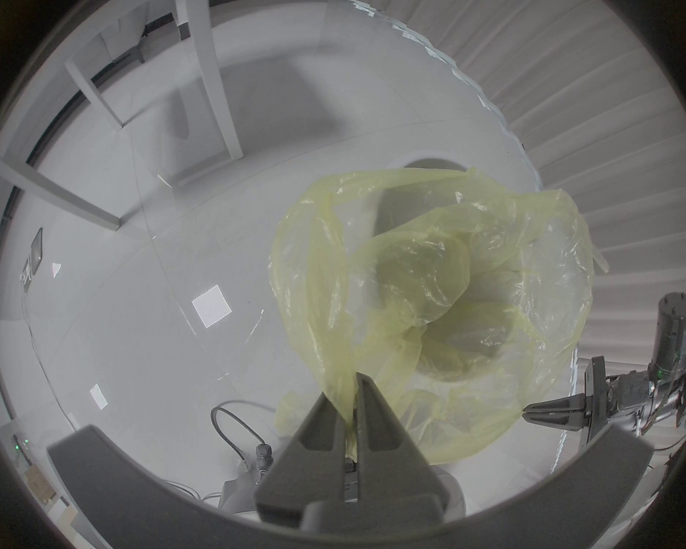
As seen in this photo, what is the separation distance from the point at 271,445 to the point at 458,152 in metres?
0.961

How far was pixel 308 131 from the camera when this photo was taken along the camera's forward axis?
38.4 centimetres

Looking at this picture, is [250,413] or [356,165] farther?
[356,165]

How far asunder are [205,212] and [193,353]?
275 mm

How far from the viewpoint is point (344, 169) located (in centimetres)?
39.8

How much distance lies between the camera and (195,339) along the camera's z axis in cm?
29.2

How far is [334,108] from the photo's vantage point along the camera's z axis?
1.338 feet

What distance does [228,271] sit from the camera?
320mm

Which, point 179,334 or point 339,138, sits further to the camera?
point 339,138

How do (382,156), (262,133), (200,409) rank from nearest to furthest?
(200,409)
(262,133)
(382,156)

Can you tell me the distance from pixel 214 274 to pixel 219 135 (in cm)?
32.6

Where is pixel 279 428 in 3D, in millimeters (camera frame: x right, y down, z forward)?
(-131, 314, 312)

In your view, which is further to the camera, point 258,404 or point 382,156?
point 382,156

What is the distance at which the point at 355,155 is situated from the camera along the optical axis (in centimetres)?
40.6

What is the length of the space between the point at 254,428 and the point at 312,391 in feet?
0.496

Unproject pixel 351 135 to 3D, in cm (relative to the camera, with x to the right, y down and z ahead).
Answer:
(2.1, -34.8, 41.0)

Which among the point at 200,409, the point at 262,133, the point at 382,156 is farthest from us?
the point at 382,156

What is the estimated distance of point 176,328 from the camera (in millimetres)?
283

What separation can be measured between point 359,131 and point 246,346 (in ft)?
1.816

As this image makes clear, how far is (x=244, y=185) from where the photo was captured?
0.340m

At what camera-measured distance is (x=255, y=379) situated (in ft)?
1.026

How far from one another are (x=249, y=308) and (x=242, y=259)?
9.3cm

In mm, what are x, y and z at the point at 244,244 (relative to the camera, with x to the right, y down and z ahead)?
(-184, -57, 332)
